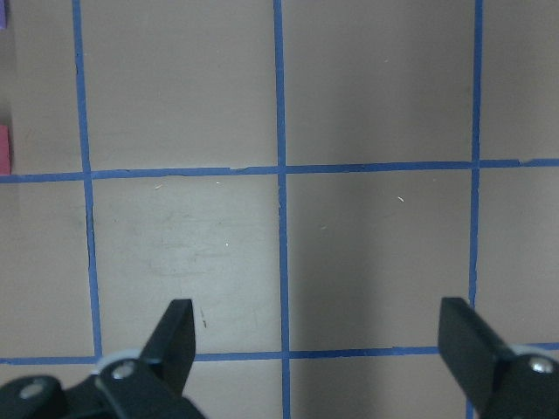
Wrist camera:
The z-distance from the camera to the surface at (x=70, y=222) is 0.51 meters.
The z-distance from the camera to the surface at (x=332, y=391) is 0.53 meters.
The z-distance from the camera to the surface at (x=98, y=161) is 0.50 meters.
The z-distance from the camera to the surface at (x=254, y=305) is 0.52 meters.
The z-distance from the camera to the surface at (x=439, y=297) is 0.52 meters.
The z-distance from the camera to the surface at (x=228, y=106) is 0.50 meters.
